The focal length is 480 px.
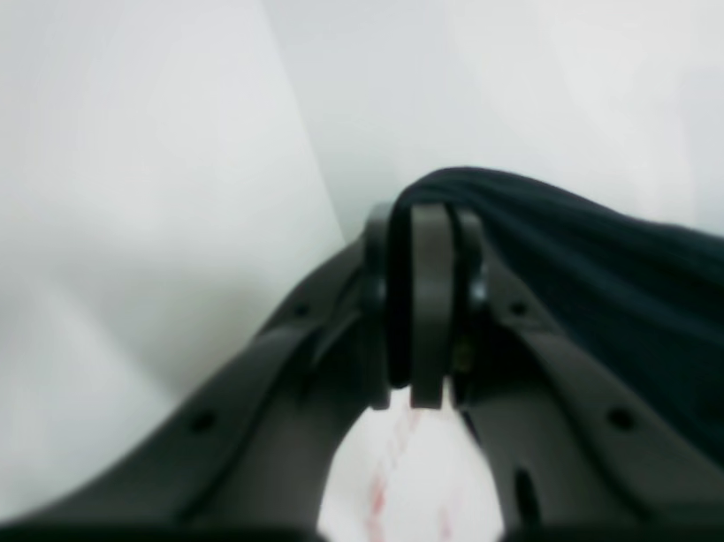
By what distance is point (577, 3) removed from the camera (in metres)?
0.458

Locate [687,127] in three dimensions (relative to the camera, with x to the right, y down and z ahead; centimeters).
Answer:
(36.2, -16.0, 49.2)

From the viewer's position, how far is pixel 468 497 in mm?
509

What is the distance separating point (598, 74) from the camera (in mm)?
490

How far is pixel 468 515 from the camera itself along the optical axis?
0.494 m

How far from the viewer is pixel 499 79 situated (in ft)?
1.735

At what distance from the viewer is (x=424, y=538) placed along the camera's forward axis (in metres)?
0.490

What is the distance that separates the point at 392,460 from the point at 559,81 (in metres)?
0.475

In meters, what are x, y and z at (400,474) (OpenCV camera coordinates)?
(0.046, 0.234, 0.554)

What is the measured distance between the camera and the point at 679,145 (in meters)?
0.506

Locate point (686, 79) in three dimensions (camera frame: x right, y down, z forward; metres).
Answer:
(0.342, -0.203, 0.465)

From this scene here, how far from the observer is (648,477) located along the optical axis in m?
0.051

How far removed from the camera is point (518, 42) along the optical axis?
19.59 inches
